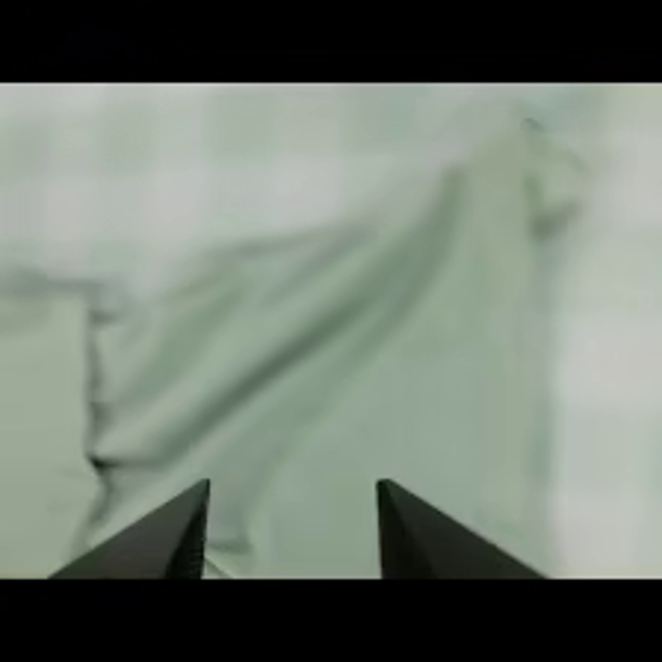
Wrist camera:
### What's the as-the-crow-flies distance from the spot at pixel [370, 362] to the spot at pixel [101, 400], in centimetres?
17.4 centimetres

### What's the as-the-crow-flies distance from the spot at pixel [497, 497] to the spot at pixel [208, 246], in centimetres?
20.6 centimetres

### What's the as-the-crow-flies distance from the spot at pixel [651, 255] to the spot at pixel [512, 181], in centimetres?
6.8 centimetres

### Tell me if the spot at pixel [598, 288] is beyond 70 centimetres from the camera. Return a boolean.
False

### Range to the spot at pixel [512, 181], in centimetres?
Somewhere near 31.2 centimetres.

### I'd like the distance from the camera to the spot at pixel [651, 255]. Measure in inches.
Roughly 11.3 inches from the viewpoint.

